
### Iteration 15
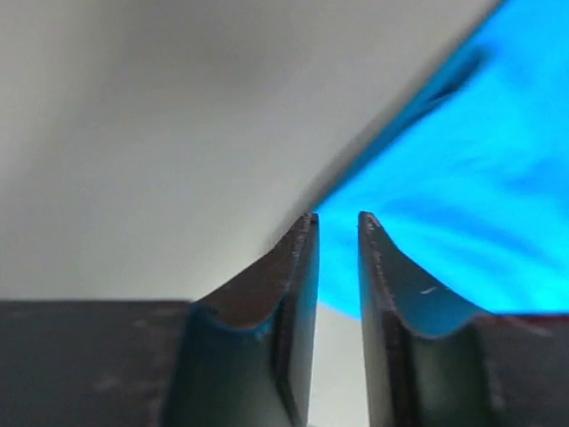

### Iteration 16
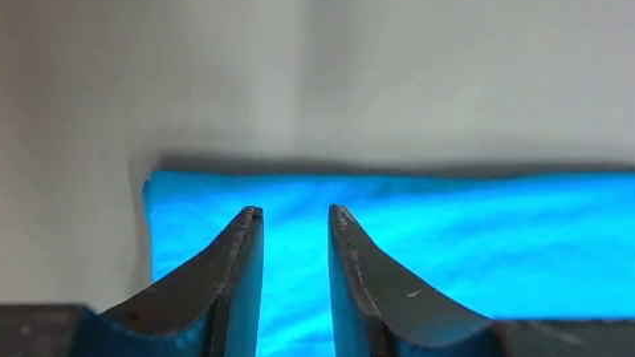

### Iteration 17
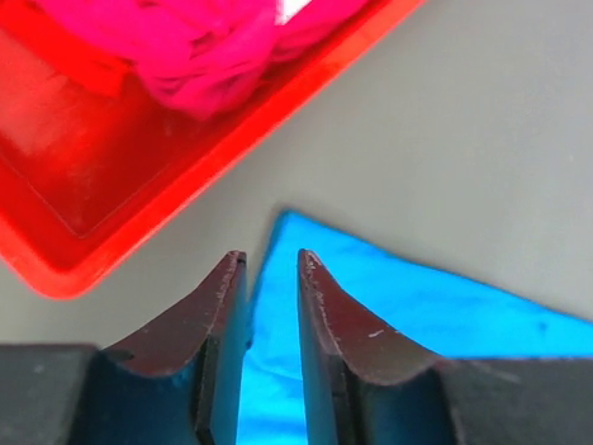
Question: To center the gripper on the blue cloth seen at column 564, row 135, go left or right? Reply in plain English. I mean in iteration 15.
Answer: In the photo, the blue cloth seen at column 564, row 135 is found to the right of the gripper.

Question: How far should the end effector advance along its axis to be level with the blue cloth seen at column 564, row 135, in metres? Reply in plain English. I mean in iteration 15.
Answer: The approach-axis offset between the TCP and the blue cloth seen at column 564, row 135 is 0.082 m.

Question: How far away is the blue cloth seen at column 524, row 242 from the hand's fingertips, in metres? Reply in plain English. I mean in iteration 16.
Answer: Distance from the claw tips to the blue cloth seen at column 524, row 242 is estimated at 0.121 m.

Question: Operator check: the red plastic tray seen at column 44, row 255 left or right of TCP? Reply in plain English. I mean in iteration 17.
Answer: Aligning the TCP with the red plastic tray seen at column 44, row 255 requires a shift to the left.

